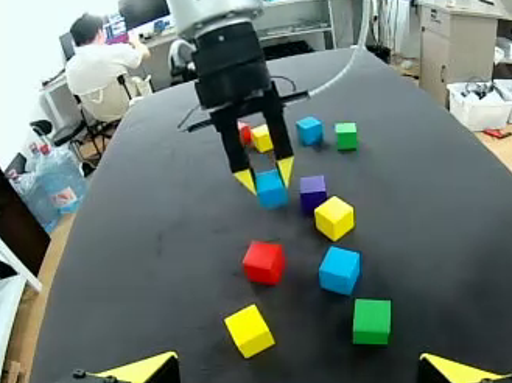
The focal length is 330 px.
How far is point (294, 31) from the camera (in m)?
2.367
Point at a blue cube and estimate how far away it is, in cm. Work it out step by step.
Position in the image: (341, 263)
Edge pixels: (333, 292), (345, 250)
Size in pixels = √((345 − 333)² + (292 − 250)²) = 44 px
True size ≈ 4.1 cm
Distance = focal length × true size / size in pixels = 330 × 4.1 / 44 = 30.7 cm
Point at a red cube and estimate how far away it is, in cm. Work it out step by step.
Position in the image: (266, 256)
Edge pixels: (263, 243), (263, 282)
Size in pixels = 282 − 243 = 39 px
True size ≈ 3.9 cm
Distance = focal length × true size / size in pixels = 330 × 3.9 / 39 = 33.0 cm
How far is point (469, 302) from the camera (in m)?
0.281
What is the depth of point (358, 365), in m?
0.261
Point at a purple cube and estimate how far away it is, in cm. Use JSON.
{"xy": [310, 186], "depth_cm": 37.9}
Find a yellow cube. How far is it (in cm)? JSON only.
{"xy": [252, 337], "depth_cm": 26.2}
